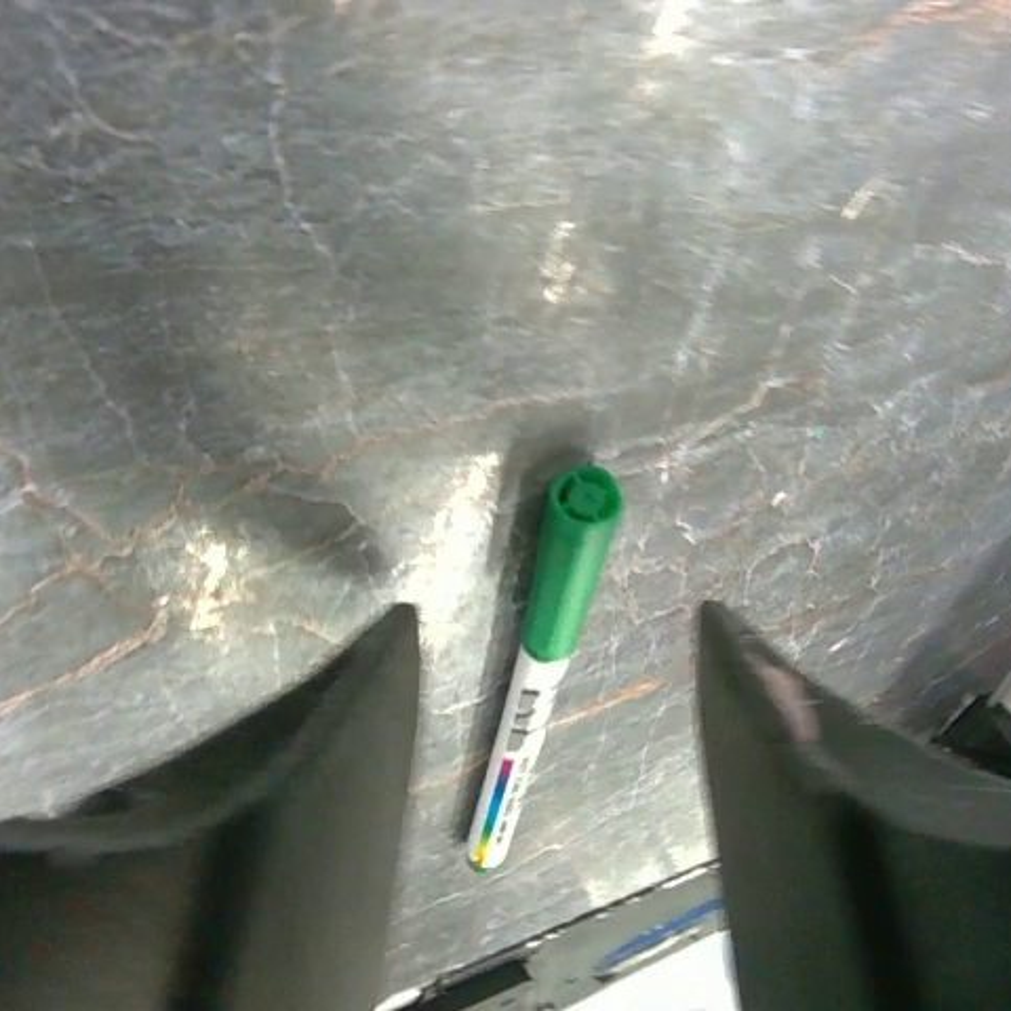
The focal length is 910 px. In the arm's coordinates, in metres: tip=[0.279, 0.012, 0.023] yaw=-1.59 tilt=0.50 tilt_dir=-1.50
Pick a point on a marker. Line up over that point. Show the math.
Marker: at (582, 514)
Spot straight below the gripper: (506, 546)
Offset right in the image: about 0.011 m
Offset up in the image: about 0.010 m
Image right, in the arm's axes = (cos(yaw), sin(yaw)) = (cos(-1.59), sin(-1.59)) = (-0.019, -1.000)
Image up, in the arm's axes = (-sin(yaw), cos(yaw)) = (1.000, -0.019)
Move = offset right * image right + offset up * image up = 0.011 * (-0.019, -1.000) + 0.010 * (1.000, -0.019) = (0.010, -0.011) m
New position = tip + move = (0.279, 0.012) + (0.010, -0.011) = (0.289, 0.001) m
Distance to move = sqrt(0.010^2 + (-0.011)^2) = 0.015 m
Lined up before moving (within 0.02 m)? 0.015 < 0.02, so yes
